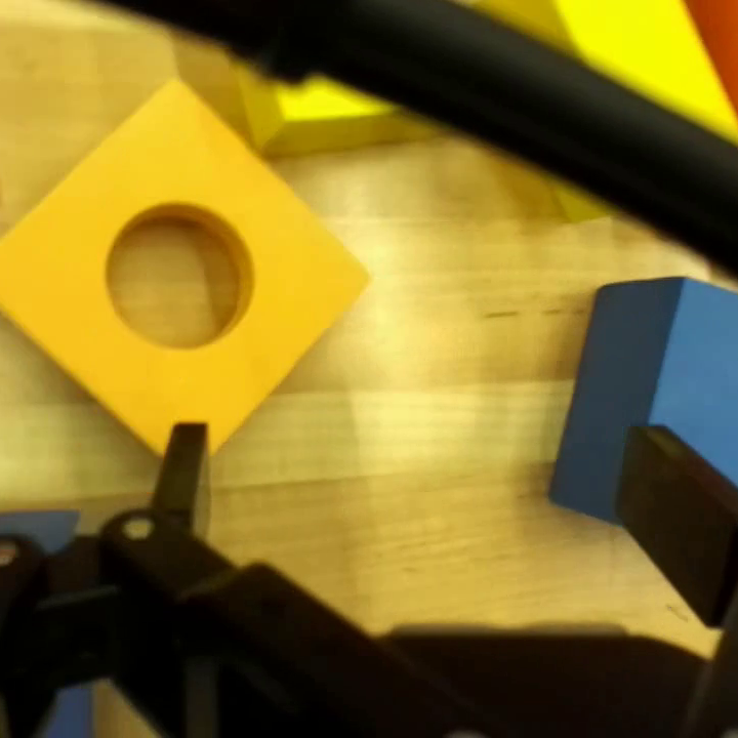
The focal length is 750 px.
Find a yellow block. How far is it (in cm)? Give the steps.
Location: (170, 167)
Edge pixels: (69, 174), (280, 380)
Span in pixels = √((280 - 69)² + (380 - 174)²) = 295 px
Physical span ≈ 7.6 cm
Depth = focal length × physical span / span in pixels = 750 × 7.6 / 295 = 19.3 cm
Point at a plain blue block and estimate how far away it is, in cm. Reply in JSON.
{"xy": [703, 367], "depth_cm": 22.1}
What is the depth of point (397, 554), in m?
0.240
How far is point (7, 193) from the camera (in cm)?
20.7
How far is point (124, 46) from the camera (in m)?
0.216
